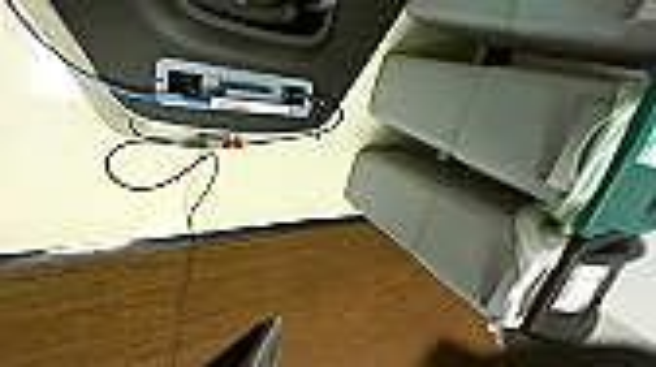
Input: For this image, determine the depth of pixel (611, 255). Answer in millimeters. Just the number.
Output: 731
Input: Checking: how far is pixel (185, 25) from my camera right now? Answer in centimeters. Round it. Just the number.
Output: 42
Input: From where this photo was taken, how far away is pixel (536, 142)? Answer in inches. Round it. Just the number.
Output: 28
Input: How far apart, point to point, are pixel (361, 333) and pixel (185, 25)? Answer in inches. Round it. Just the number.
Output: 62
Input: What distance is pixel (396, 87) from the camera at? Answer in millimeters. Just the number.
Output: 1022
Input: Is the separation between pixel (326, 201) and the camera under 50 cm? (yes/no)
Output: no
